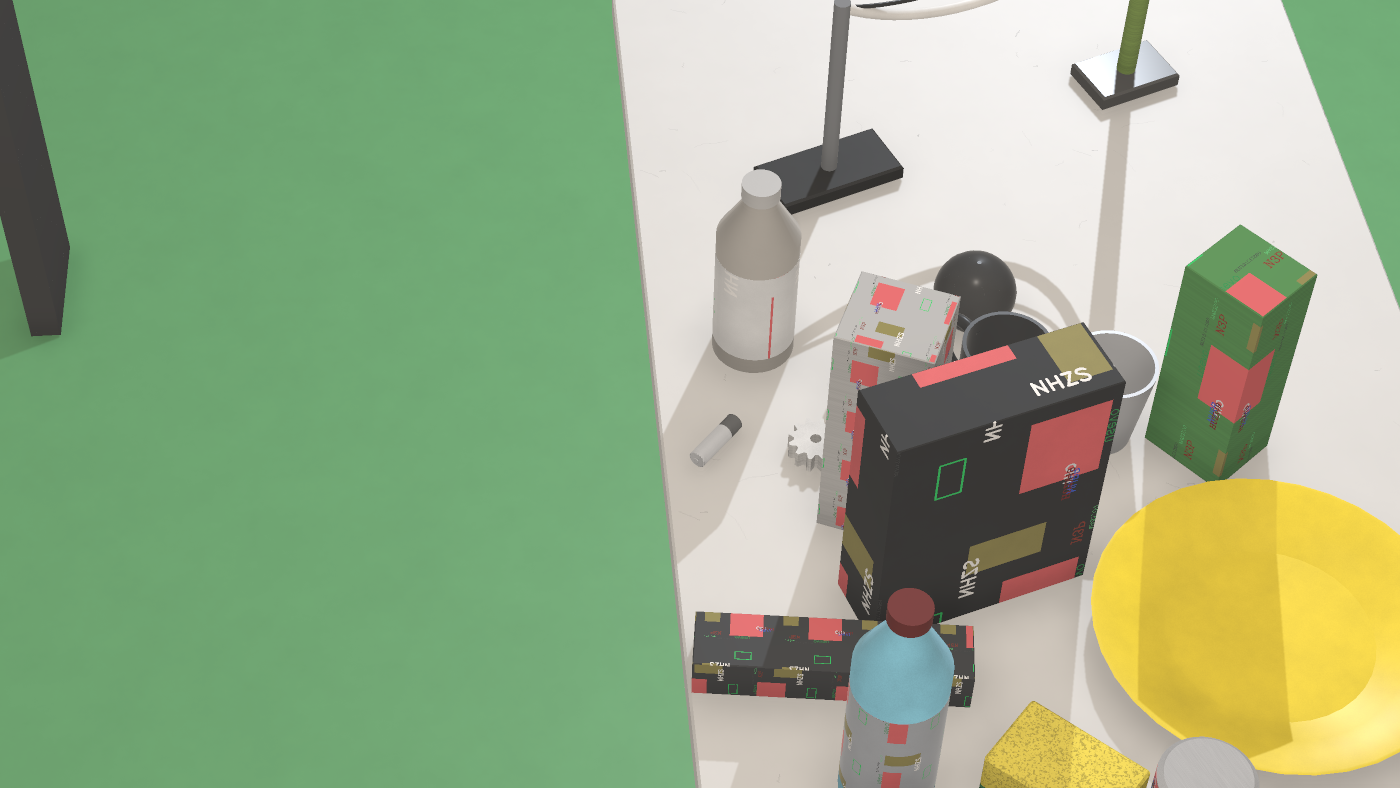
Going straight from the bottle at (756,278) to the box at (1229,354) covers 0.4m.
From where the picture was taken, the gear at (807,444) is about 1.9m away.
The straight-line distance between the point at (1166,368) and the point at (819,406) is 0.3m.
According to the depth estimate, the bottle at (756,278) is 1.9m from the camera.
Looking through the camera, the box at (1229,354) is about 1.8m away.
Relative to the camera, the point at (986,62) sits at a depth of 2.2m.
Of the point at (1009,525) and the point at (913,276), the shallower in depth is the point at (1009,525).
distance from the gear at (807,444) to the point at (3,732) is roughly 1.3m
